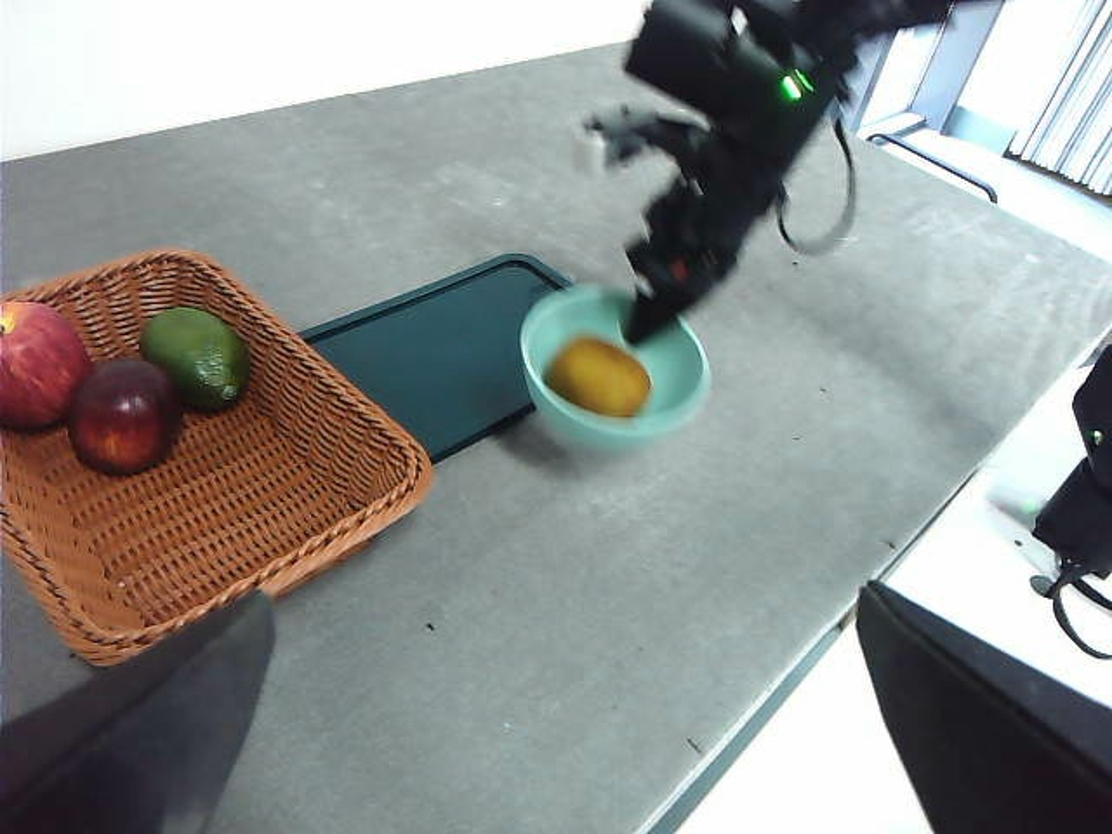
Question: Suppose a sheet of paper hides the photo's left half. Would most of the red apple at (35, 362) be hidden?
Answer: Yes.

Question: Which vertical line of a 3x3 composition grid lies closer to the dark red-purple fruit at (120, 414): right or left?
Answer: Left.

